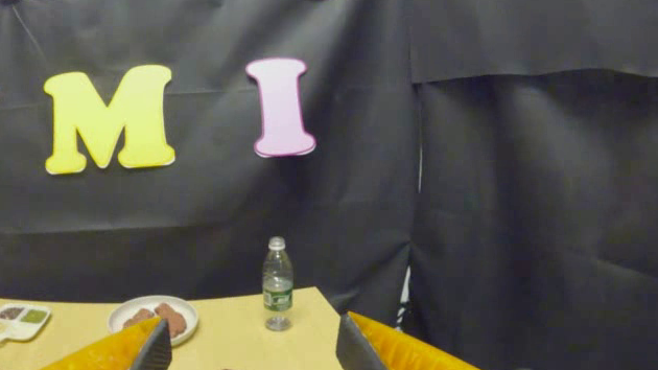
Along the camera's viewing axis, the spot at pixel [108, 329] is 533 mm out.
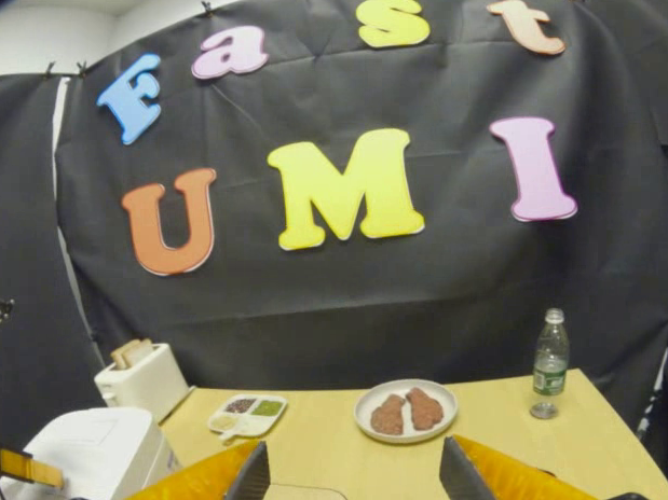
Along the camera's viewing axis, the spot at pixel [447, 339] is 770 mm out.
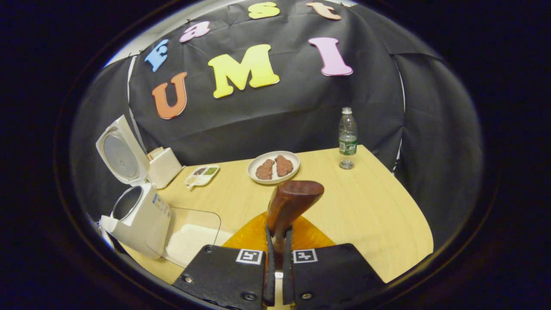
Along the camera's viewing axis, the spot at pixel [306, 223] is 111 mm out.
